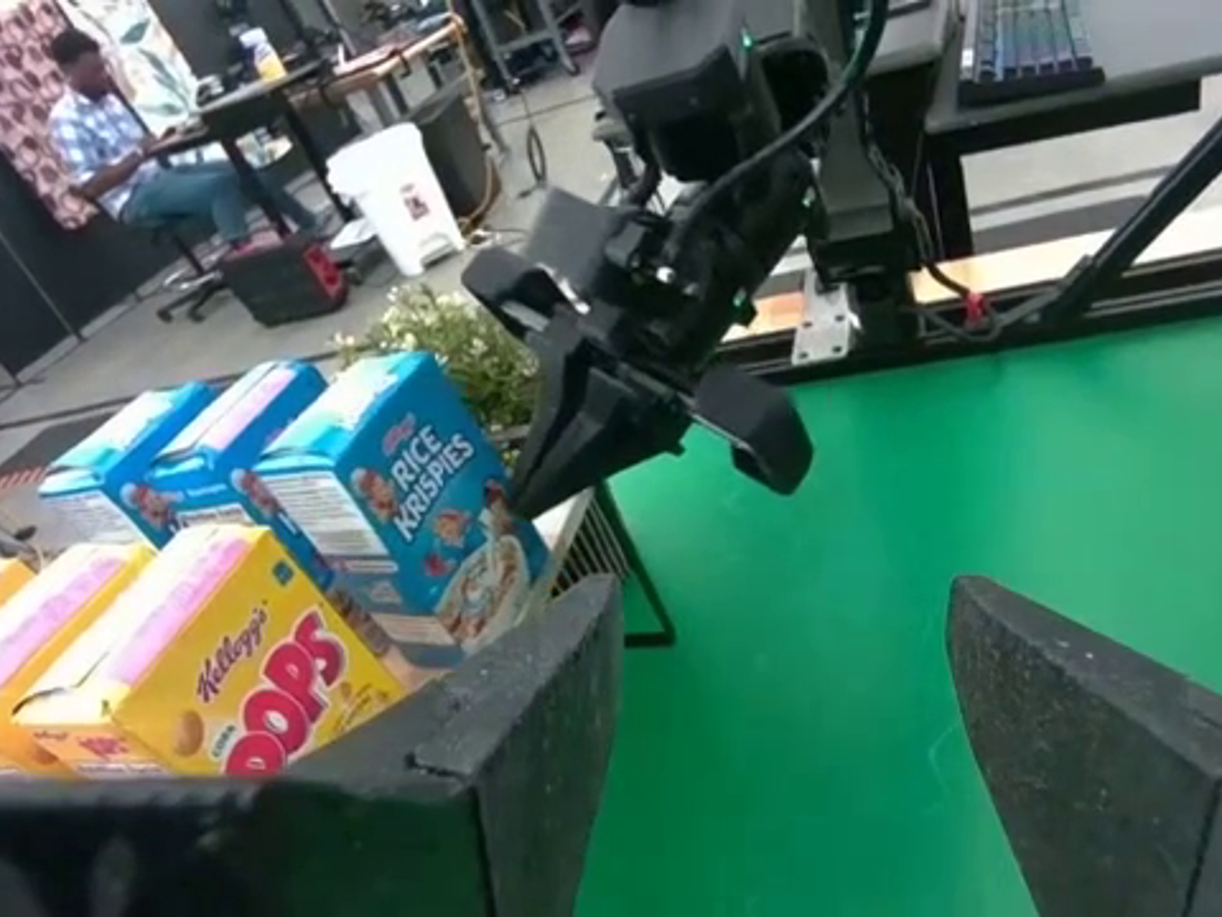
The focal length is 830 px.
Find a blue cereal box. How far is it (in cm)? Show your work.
Pixel: (380, 469)
Edges: (337, 569), (492, 449)
Size in the image = sqrt((492 - 337)**2 + (569 - 449)**2) = 196 px
Physical size ~ 7.8 cm
Depth = focal length * physical size / size in the image = 830 * 7.8 / 196 = 33.0 cm
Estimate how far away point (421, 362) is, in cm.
32.7
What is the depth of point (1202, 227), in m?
0.717
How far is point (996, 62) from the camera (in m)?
0.975
